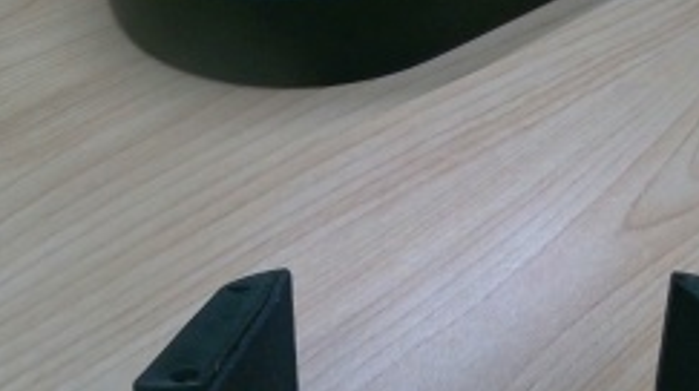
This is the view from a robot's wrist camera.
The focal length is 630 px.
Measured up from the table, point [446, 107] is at 0.00 m.
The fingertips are 0.03 m off the table.
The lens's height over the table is 0.13 m.
